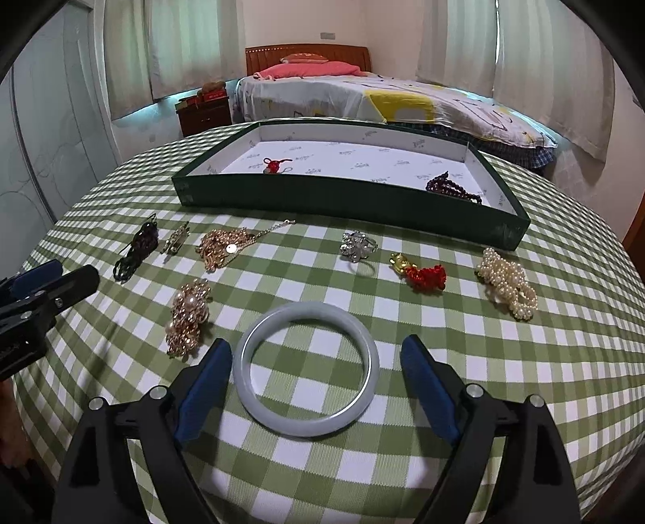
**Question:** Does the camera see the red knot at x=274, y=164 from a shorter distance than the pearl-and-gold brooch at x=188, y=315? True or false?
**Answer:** False.

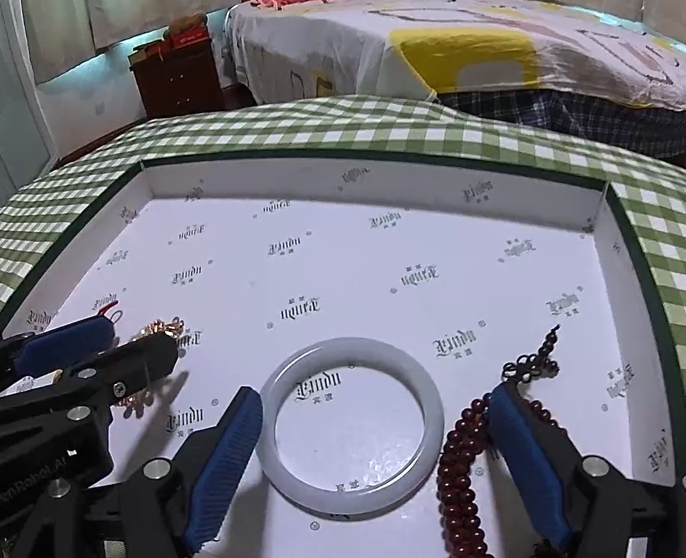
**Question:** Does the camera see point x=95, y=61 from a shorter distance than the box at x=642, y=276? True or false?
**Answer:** False.

